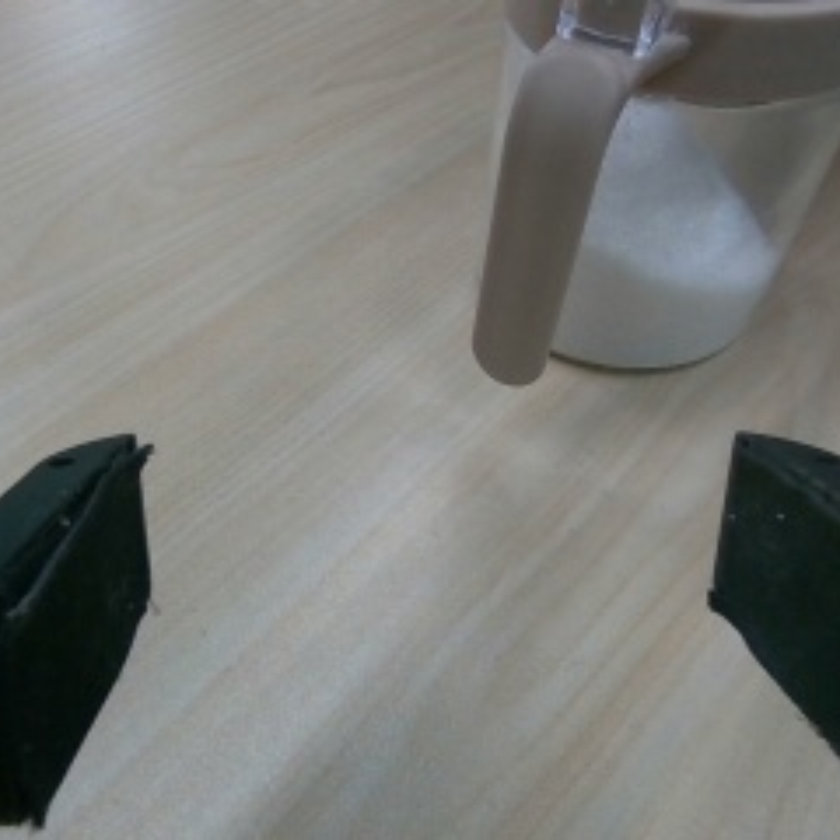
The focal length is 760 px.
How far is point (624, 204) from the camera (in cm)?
16.6
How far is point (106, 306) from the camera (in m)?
0.22
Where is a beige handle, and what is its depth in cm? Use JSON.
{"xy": [582, 78], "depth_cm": 12.6}
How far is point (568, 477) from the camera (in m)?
0.18
